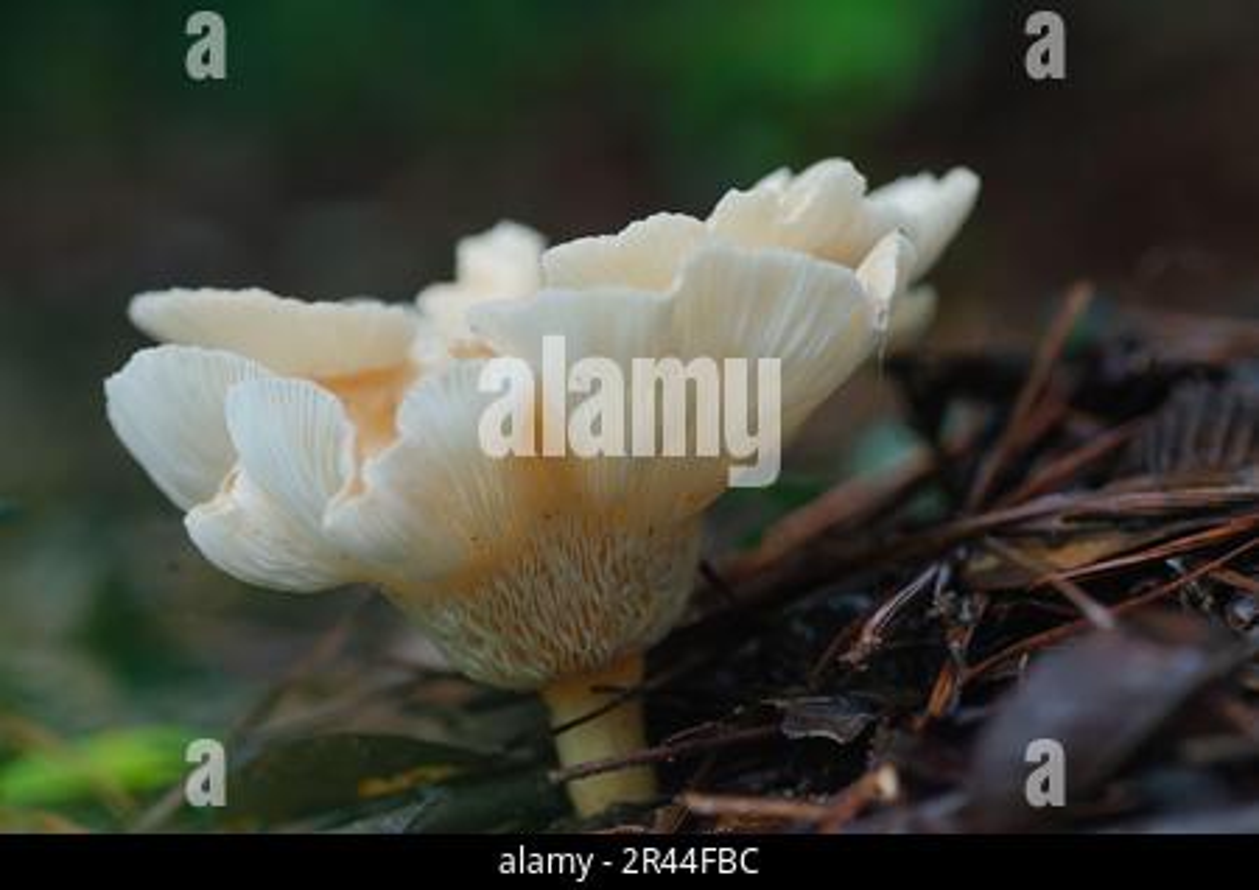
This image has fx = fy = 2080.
How wide is the mushroom stem from the gripper's point of view? -> Probably around 0.9 cm.
What does the mushroom measure across? -> Just about 7.0 cm.
Which is farther away in this picture, the twig near (x=664, y=754) or the dark wet leaf near (x=1092, y=712)? -> The twig.
